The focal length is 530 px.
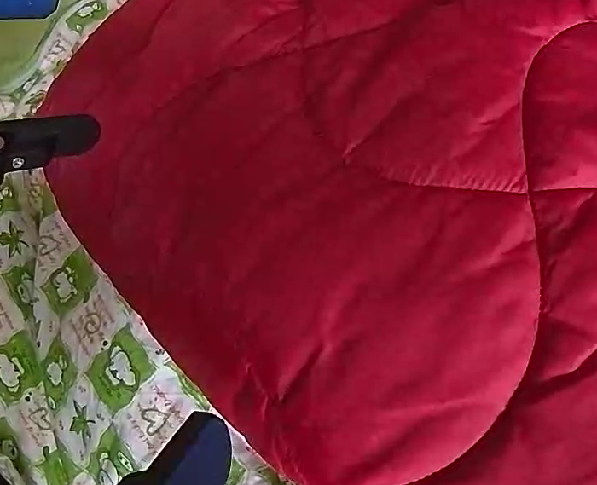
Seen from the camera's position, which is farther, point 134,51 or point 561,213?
point 134,51

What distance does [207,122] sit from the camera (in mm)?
226

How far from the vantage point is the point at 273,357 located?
0.17 meters

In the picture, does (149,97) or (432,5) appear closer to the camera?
(432,5)

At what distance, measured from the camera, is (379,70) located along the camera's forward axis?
0.657 ft

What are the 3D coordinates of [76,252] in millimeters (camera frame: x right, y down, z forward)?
(-159, 5, 347)

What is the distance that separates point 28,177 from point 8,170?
260 mm

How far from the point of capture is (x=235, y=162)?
207 mm

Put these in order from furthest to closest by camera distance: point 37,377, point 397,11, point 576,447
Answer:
point 37,377 > point 397,11 > point 576,447

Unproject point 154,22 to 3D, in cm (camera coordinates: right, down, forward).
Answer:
(-9.5, -13.2, 29.6)

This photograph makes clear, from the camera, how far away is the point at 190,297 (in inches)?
7.71

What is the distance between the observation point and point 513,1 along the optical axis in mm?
203

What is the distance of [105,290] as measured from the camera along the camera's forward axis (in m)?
0.32

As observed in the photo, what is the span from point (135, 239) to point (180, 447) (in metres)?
0.14

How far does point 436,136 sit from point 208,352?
113 mm

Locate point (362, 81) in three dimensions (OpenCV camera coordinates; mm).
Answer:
(23, -64, 201)

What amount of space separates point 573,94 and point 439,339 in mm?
105

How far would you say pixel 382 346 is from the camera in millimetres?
153

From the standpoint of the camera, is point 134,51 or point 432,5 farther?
point 134,51

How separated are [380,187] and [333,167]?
0.83 inches

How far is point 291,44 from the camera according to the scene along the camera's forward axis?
0.24 m

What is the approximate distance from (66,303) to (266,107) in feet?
0.68

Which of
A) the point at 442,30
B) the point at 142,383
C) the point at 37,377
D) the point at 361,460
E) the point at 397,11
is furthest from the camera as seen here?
the point at 37,377
